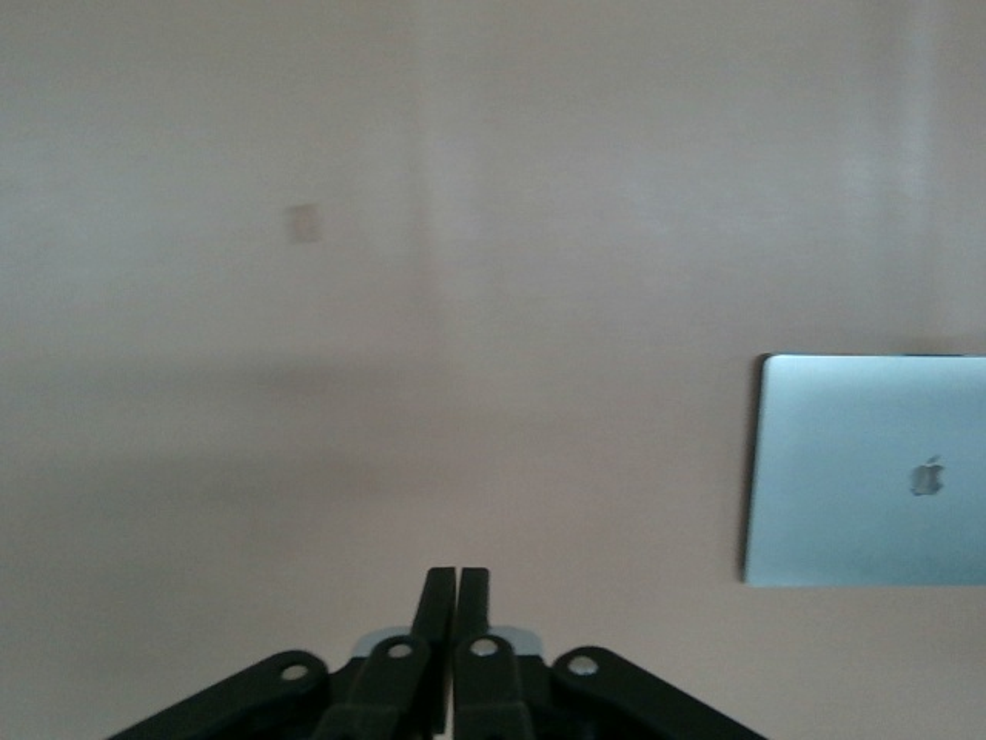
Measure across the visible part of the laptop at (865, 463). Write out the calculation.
Real span ≈ 20.9 cm
Edge pixels: (865, 356), (865, 585)
Apparent span = 585 - 356 = 229 px
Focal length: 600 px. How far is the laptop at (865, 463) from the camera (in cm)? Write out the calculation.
Distance from the camera = focal length * real span / apparent span = 600 * 20.9 / 229 = 54.8 cm
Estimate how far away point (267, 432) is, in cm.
49.8
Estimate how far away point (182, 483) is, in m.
0.502
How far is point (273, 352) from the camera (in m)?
0.488
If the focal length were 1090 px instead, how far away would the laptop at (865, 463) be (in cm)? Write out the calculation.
Distance from the camera = focal length * real span / apparent span = 1090 * 20.9 / 229 = 99.5 cm
